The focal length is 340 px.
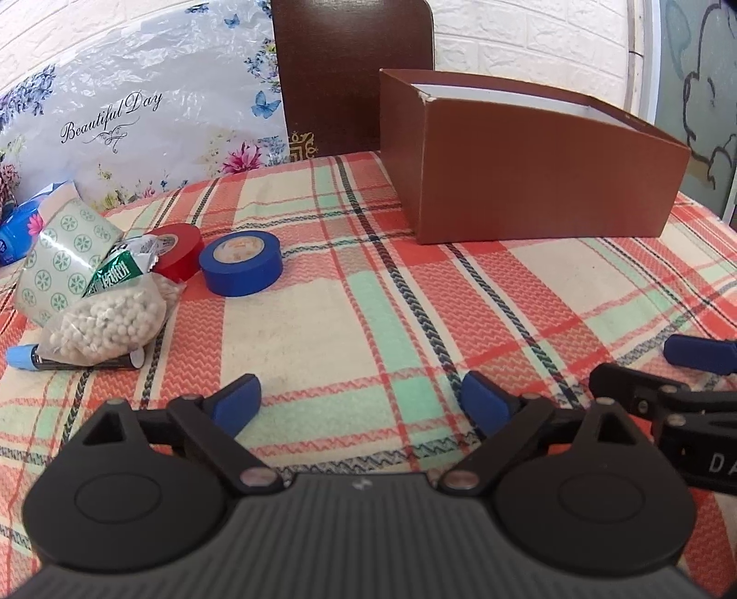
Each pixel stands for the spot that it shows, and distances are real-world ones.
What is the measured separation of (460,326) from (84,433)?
0.562 feet

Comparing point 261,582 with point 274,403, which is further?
point 274,403

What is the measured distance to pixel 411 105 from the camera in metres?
0.20

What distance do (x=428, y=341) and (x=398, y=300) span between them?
0.04m

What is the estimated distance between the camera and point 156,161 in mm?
374

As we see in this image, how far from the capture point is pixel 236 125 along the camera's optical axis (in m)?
0.38

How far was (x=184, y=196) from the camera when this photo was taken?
0.34 meters

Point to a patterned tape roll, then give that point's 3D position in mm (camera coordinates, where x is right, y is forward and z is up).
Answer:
[65, 258], at (-166, 140, 22)

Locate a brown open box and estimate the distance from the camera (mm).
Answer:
(530, 171), 203 mm

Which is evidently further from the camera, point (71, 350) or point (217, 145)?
point (217, 145)

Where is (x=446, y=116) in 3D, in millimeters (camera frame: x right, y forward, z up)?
(51, 176, 105)

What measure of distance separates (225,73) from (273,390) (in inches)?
15.33

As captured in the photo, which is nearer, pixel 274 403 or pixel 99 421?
pixel 99 421

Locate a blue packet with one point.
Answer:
[19, 231]

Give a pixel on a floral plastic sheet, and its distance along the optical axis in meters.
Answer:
[138,115], 0.330 meters

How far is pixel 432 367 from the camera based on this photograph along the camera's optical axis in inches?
6.19

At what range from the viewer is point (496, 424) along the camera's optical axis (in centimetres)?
10.1

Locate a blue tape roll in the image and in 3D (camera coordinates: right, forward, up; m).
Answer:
(241, 263), at (-0.074, 0.206, 0.022)

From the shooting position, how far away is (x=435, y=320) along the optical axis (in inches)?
7.20

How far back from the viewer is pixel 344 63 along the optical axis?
362mm

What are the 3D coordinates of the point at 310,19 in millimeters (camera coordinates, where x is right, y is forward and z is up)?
(-60, 318, 342)

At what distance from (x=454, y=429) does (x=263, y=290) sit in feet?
0.46

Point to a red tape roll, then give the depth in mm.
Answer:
[178, 251], 222 mm
